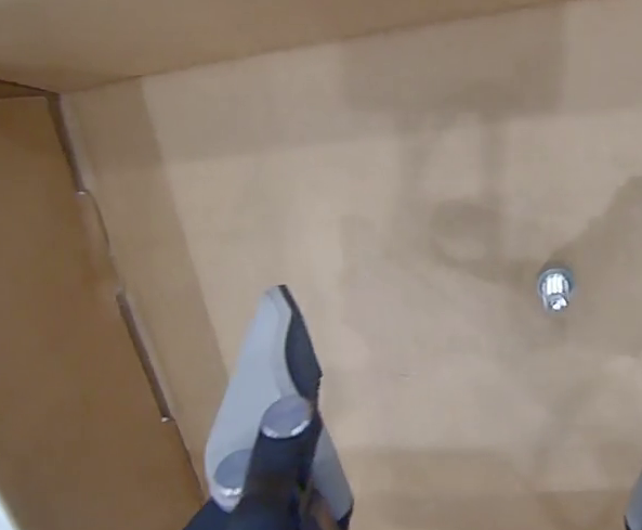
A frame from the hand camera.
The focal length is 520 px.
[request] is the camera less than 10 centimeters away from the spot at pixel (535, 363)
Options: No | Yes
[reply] No
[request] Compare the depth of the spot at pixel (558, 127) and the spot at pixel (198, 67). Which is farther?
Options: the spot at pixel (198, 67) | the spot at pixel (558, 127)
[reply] the spot at pixel (198, 67)
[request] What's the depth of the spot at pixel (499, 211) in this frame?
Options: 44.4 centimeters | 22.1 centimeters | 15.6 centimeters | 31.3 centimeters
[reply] 15.6 centimeters
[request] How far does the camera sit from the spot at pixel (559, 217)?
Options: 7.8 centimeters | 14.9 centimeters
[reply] 14.9 centimeters
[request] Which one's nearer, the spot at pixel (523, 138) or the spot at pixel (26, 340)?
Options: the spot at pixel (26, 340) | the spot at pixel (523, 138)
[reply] the spot at pixel (523, 138)
